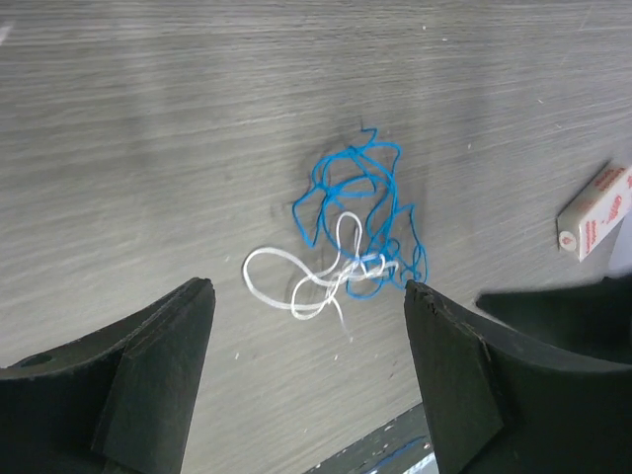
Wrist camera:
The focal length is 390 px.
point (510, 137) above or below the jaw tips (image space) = Above.
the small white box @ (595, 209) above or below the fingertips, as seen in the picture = Above.
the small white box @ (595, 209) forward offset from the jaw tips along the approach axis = 22.1 centimeters.
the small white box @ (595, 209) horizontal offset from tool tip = Right by 32.3 centimeters.
